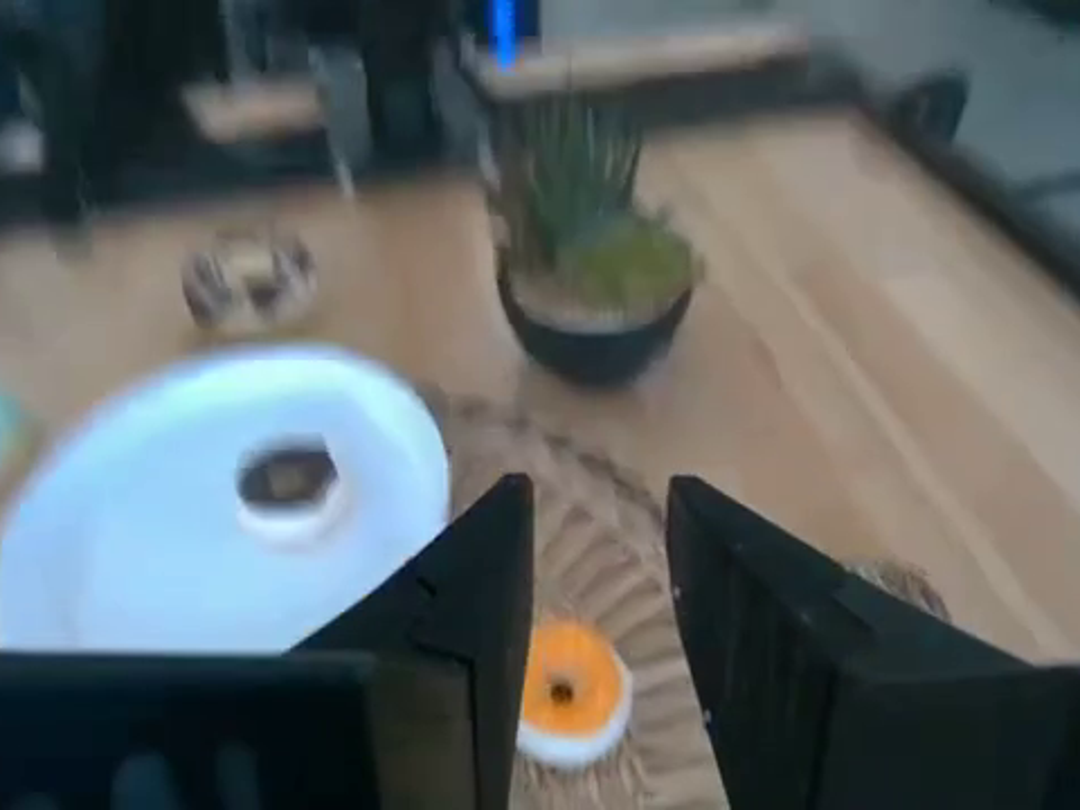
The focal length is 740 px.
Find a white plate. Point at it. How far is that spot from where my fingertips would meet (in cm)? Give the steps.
Where the fingertips would meet: at (599, 527), depth ~ 10.9 cm
White plate: at (136, 570), depth ~ 31.7 cm
Forward = object depth - fingertip depth = 31.7 - 10.9 = 20.8 cm
Right of the fingertips ~ -18.1 cm
Down from the fingertips ~ 5.5 cm
Total distance = sqrt(forward**2 + right**2 + down**2) = sqrt(20.8**2 + (-18.1)**2 + 5.5**2) = 28.1 cm
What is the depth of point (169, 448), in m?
0.362
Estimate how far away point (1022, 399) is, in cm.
38.0
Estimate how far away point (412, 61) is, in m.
0.525
